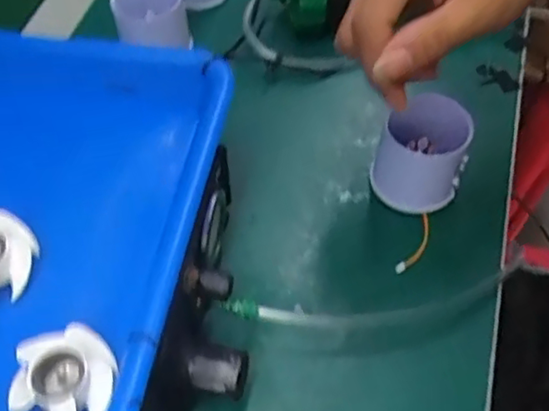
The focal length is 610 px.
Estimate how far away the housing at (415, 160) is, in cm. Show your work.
Endpoints: (440, 94), (402, 213)
Real size: about 7.8 cm
Size in pixels = sqrt((440 - 402)^2 + (213 - 94)^2) = 125 px
Depth = focal length * real size / size in pixels = 610 * 7.8 / 125 = 38.1 cm
